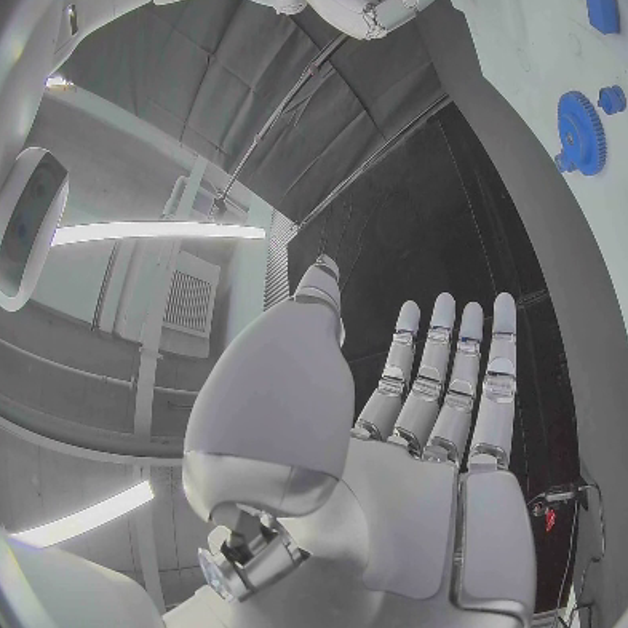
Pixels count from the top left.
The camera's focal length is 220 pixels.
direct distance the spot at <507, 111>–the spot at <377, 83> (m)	0.83
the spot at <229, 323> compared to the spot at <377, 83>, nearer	spot at <377, 83>
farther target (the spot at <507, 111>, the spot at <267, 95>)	spot at <267, 95>
